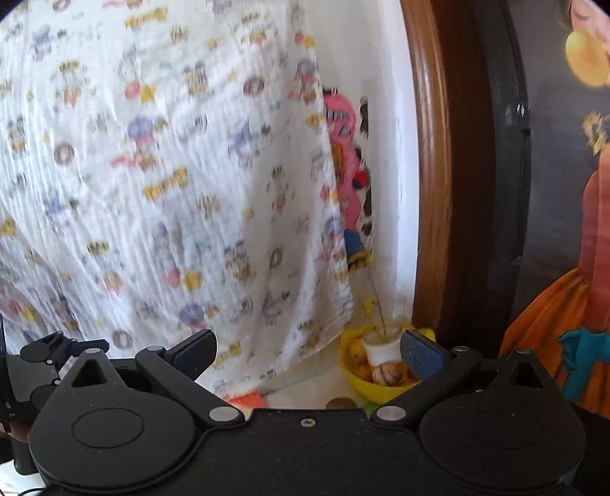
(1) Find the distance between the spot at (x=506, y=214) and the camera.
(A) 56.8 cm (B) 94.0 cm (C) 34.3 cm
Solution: A
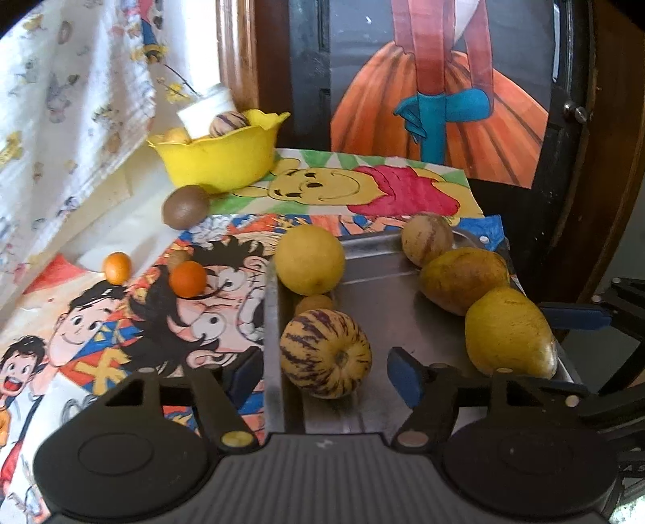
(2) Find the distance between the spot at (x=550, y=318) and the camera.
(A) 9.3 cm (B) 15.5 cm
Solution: B
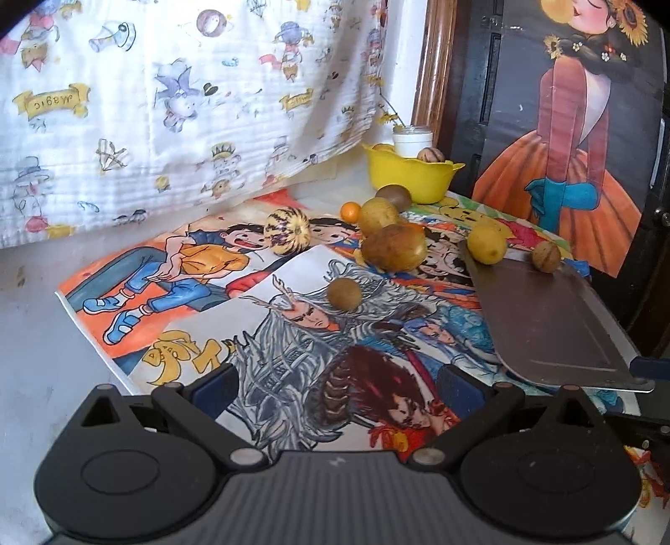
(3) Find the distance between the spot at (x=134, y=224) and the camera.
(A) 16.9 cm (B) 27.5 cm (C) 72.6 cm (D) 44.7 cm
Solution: B
